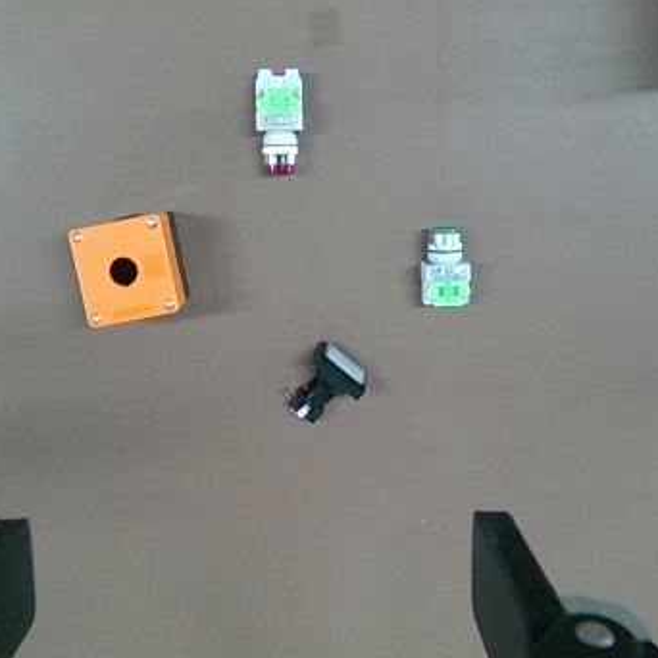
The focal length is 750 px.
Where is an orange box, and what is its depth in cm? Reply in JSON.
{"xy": [129, 262], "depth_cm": 57.4}
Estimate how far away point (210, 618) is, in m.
0.665
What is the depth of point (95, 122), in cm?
61.7
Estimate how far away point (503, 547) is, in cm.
13.2
